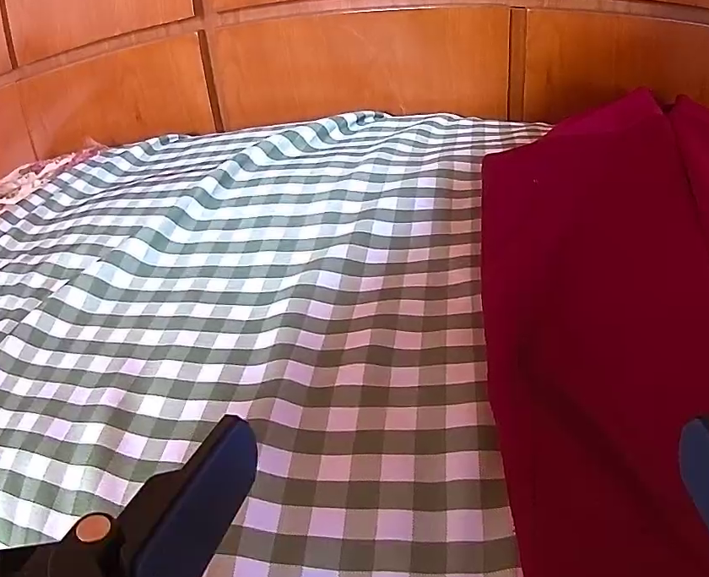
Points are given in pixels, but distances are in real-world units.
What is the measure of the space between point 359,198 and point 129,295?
19.4cm

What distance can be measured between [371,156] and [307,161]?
0.060m

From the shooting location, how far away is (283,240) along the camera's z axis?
38.0 centimetres

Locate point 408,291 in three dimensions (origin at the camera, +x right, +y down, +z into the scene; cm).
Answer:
(3.2, 0.2, 31.3)

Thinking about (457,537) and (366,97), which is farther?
(366,97)

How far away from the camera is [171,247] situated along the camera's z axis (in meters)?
0.403

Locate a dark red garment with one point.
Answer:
(652, 320)

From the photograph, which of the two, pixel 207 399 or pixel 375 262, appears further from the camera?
pixel 375 262

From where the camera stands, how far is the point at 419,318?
0.957 feet

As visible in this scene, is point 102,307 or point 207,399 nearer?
point 207,399

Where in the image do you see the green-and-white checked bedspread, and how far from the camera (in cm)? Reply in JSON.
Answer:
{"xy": [213, 303], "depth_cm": 34.2}

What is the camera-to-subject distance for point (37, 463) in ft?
0.794

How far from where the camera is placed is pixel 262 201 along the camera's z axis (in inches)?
16.69

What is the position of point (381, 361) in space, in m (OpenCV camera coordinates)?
(0.013, 0.038, 0.270)

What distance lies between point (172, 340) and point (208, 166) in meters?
0.270

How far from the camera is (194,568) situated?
0.083m

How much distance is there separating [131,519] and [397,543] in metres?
0.138

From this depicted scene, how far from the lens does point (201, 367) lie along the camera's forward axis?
0.293 m

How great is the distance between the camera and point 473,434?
0.225 meters
